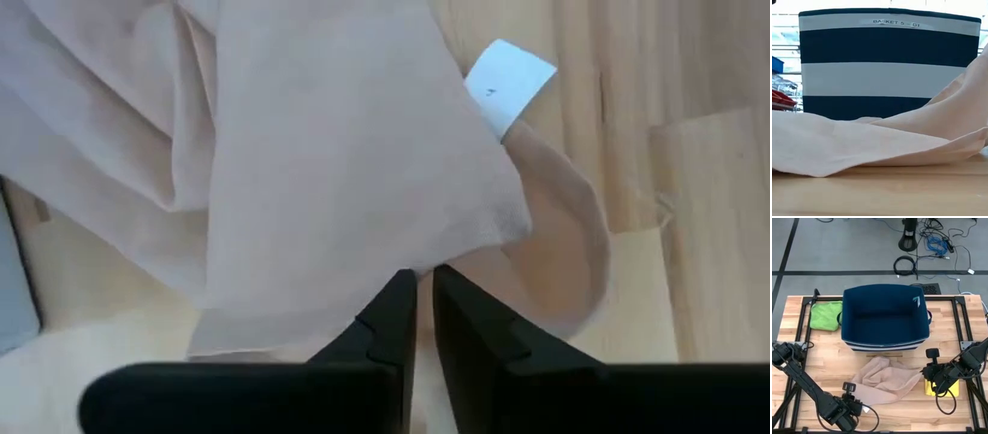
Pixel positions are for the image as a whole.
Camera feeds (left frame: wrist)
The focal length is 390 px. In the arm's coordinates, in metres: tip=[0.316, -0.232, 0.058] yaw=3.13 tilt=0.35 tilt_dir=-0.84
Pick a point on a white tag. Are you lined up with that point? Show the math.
White tag: pixel (512, 84)
Spot straight below the gripper: (444, 253)
Offset right in the image ≈ 0.025 m
Offset up in the image ≈ 0.066 m
Image right, in the arm's axes = (cos(yaw), sin(yaw)) = (cos(3.13), sin(3.13)) = (-1.000, 0.012)
Image up, in the arm's axes = (-sin(yaw), cos(yaw)) = (-0.012, -1.000)
Move = offset right * image right + offset up * image up = 0.025 * (-1.000, 0.012) + 0.066 * (-0.012, -1.000) = (-0.026, -0.066) m
New position = tip + move = (0.316, -0.232) + (-0.026, -0.066) = (0.290, -0.298) m
Length of the move = sqrt((-0.026)^2 + (-0.066)^2) = 0.071 m
Lined up (within 0.02 m)? 0.071 >= 0.02, so no
